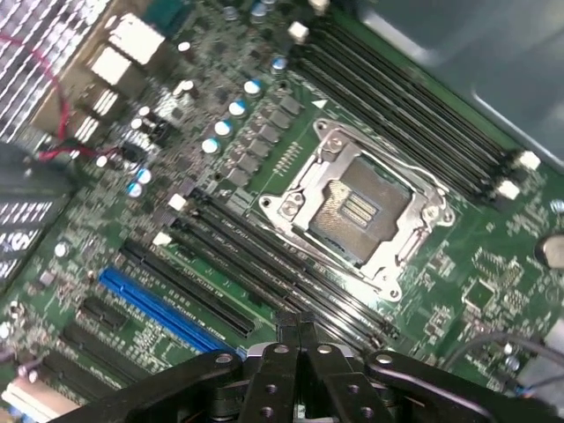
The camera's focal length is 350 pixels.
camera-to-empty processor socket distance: 208 mm.
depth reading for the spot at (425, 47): 197 mm.
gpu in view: No.
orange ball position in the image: No orange ball in view.
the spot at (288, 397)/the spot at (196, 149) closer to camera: The spot at (288, 397).
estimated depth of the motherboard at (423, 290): 212 mm.
